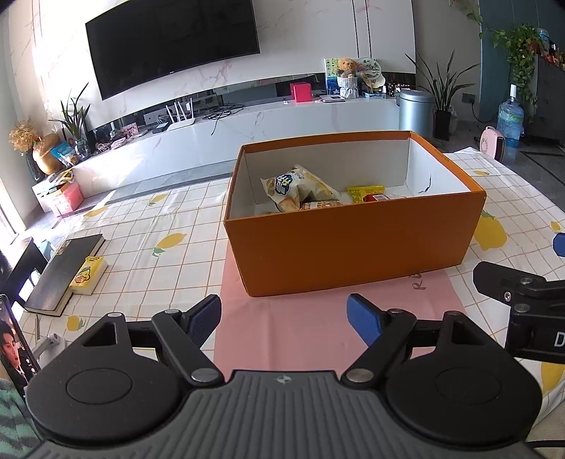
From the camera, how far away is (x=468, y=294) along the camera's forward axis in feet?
0.88

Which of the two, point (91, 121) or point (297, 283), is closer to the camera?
point (297, 283)

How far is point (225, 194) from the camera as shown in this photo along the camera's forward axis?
0.51 metres

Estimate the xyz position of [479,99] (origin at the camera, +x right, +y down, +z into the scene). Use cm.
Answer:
(180.1, -127.4, 169.7)

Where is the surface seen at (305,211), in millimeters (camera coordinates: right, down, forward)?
(19, -22, 237)

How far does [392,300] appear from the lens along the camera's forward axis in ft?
0.93

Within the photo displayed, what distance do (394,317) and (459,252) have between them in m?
0.27

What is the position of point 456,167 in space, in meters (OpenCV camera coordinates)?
(0.227, -0.091, 0.287)

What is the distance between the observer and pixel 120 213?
53.7 cm

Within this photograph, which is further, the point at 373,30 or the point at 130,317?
the point at 373,30

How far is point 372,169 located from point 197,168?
1515 millimetres

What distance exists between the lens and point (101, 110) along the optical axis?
1528mm

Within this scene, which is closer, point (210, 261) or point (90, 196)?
point (210, 261)

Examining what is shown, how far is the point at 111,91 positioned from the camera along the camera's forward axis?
1.38 meters

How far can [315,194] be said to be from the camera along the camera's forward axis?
0.36m

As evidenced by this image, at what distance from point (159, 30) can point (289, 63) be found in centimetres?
93.2

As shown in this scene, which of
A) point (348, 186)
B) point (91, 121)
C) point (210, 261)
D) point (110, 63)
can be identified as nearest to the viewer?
point (210, 261)

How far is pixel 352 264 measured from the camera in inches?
11.23

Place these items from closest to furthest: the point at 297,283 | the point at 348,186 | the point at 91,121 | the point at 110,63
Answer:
the point at 297,283
the point at 348,186
the point at 110,63
the point at 91,121

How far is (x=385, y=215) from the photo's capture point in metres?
0.24

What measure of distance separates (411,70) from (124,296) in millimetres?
2219

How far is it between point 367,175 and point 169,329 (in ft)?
1.42

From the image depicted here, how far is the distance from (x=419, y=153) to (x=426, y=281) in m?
0.22
